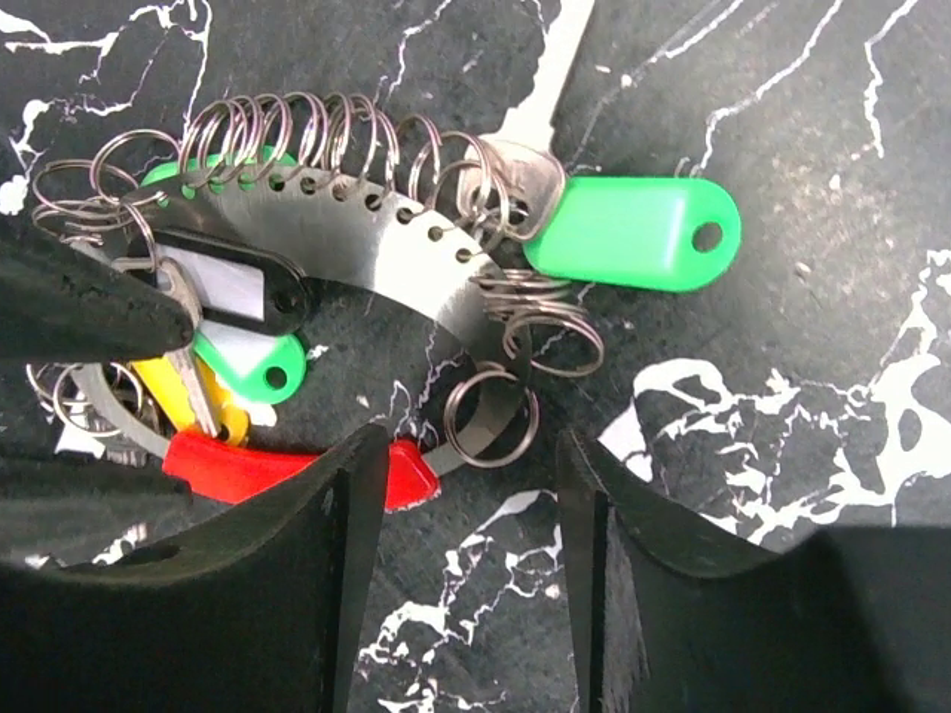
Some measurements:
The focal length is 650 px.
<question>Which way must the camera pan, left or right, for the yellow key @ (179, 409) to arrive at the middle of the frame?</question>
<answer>Left.</answer>
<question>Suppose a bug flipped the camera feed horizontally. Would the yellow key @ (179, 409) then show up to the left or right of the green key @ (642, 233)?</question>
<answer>Right.</answer>
